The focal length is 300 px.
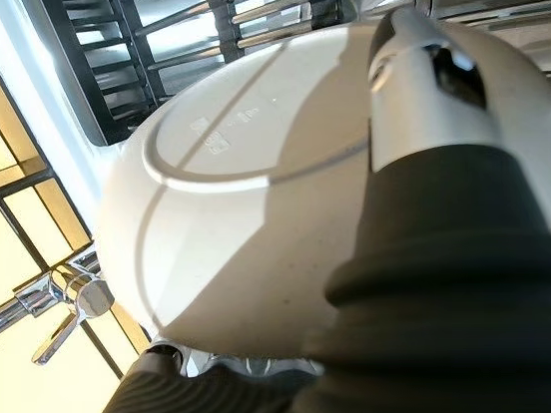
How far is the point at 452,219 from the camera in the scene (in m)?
0.05

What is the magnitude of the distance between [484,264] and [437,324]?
1.2 centimetres

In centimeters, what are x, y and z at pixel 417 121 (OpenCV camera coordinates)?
(3.0, -1.8, 6.9)

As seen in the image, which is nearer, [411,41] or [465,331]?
[465,331]

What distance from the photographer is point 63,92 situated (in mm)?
292

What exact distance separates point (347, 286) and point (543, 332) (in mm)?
27

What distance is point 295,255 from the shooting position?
0.09 metres

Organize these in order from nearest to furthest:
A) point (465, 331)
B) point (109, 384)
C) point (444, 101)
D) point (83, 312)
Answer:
point (465, 331), point (444, 101), point (83, 312), point (109, 384)

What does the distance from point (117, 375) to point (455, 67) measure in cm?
59.8

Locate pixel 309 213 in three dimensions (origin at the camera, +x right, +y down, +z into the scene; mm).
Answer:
(10, 2, 90)

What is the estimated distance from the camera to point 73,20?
0.26 meters

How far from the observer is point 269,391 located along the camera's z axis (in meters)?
0.07

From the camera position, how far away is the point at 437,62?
0.08m

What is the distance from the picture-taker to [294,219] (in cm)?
9.0

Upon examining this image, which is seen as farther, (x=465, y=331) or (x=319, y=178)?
(x=319, y=178)

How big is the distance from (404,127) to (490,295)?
1.47 inches

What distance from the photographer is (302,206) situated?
0.09 m
